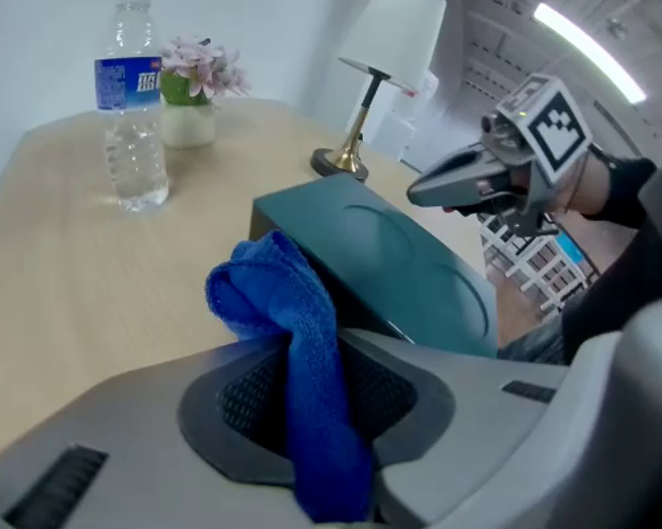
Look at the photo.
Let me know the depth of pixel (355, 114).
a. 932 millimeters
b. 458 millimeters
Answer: a
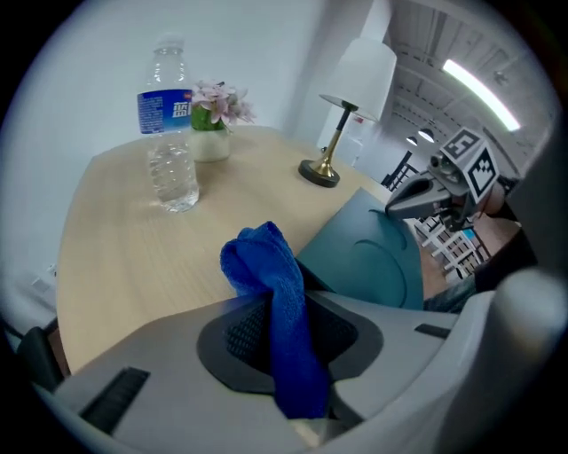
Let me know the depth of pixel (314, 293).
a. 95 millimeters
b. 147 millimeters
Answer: a
